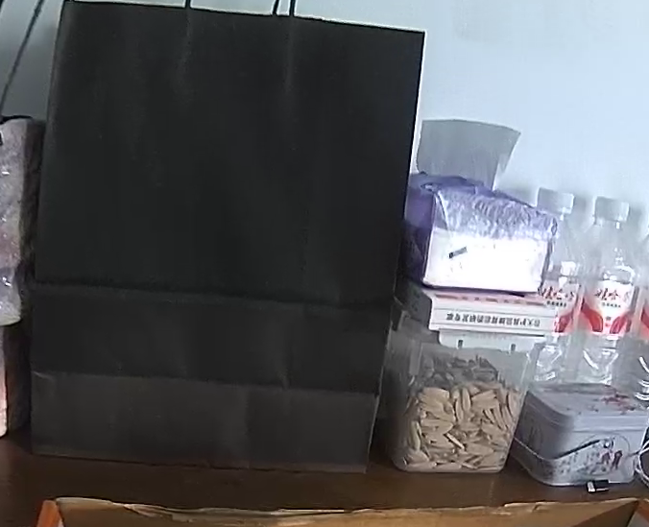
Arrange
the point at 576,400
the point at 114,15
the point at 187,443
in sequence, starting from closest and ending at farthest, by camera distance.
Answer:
the point at 114,15 < the point at 187,443 < the point at 576,400

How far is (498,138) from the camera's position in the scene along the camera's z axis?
50.2cm

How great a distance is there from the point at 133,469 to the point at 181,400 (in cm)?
6.3

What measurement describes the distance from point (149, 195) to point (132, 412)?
0.517 feet

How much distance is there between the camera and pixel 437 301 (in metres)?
0.48

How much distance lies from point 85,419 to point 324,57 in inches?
12.24

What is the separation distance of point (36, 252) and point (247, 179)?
0.16 metres

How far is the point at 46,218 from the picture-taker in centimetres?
47.3

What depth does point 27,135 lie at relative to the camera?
47.2 centimetres

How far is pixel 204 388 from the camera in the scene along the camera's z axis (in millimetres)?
508

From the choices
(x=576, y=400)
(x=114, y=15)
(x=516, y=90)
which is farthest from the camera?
(x=516, y=90)

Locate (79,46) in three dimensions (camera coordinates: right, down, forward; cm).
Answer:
(-16.5, -15.3, 45.9)

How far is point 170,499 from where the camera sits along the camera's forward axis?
1.514ft

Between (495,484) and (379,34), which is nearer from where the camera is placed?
(379,34)

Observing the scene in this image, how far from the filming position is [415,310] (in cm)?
50.1

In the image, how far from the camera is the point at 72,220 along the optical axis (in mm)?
477

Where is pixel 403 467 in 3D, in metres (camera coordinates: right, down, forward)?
(0.063, 0.158, 0.543)

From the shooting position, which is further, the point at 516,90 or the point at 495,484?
the point at 516,90

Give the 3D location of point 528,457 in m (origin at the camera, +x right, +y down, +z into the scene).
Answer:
(0.171, 0.157, 0.564)

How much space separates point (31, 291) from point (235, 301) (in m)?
0.15

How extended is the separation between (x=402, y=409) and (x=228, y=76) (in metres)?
0.28

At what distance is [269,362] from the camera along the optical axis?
51.3cm

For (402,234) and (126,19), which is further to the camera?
(402,234)
